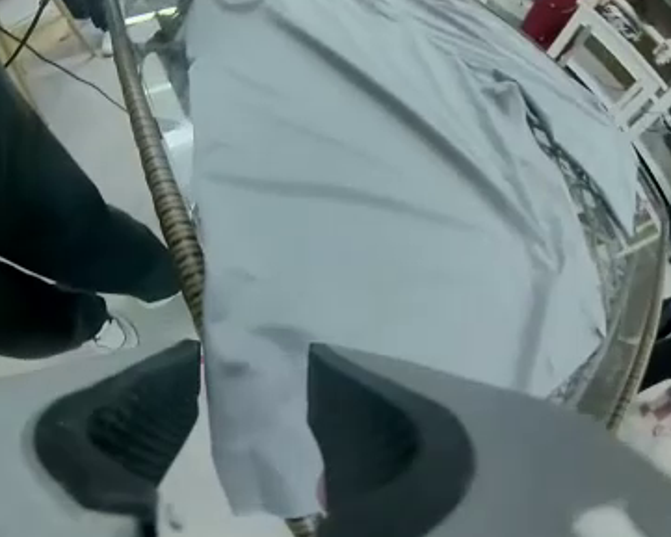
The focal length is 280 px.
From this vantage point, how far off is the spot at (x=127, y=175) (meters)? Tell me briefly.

In this image, the depth of the spot at (x=127, y=175) is roughly 0.784m.

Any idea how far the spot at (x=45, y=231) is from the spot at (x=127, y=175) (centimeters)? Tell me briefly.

From the spot at (x=45, y=231) to the spot at (x=127, y=175) it is 68.9cm.

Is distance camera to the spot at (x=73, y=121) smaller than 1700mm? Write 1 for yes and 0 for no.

1

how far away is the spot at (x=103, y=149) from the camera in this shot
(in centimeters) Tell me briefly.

Along the camera's viewing axis, the spot at (x=103, y=149) is 75.7cm out.

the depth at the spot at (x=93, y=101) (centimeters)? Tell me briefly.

The camera is separated from the spot at (x=93, y=101) by 76.2cm.

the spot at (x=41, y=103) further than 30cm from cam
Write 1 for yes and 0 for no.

1

